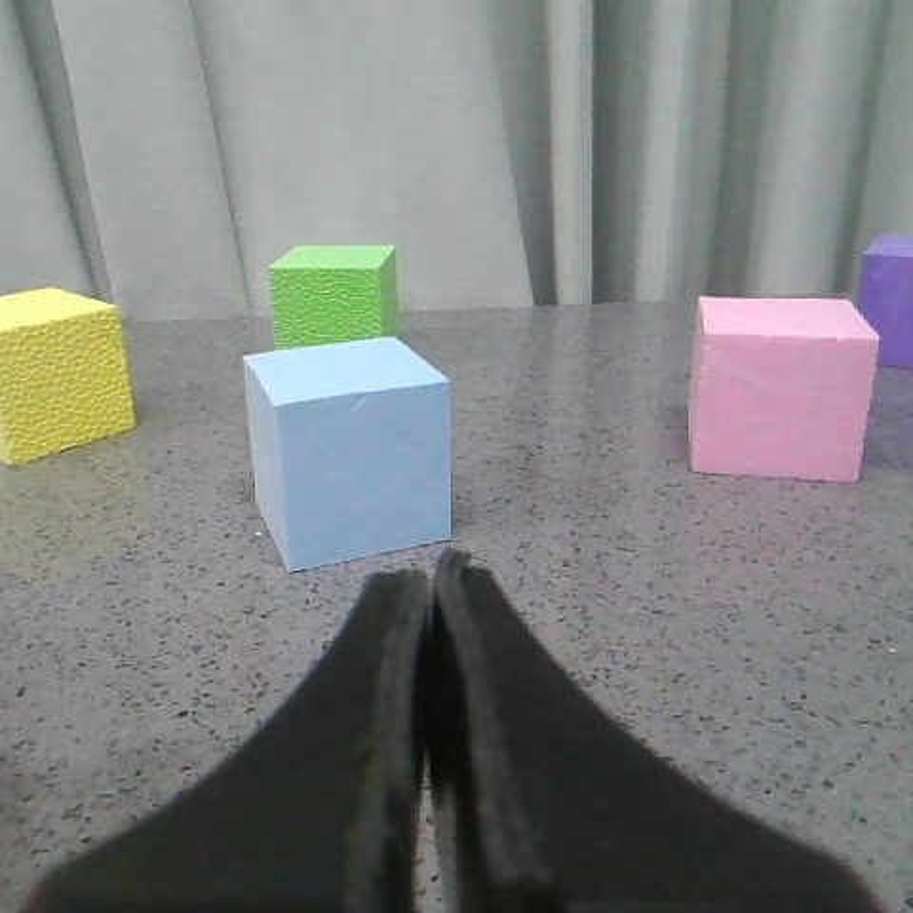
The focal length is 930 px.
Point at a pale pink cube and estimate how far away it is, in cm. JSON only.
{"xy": [782, 366], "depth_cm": 35.8}
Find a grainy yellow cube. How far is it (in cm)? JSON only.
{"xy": [35, 375], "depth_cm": 40.4}
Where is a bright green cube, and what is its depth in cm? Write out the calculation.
Position in the image: (335, 290)
Opposite edges: (272, 298), (395, 290)
Size in pixels = √((395 - 272)² + (298 - 290)²) = 123 px
Physical size ≈ 6.8 cm
Depth = focal length · physical size / size in pixels = 930 · 6.8 / 123 = 51.4 cm
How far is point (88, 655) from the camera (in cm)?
27.6
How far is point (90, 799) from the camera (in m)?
0.221
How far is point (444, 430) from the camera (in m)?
0.318
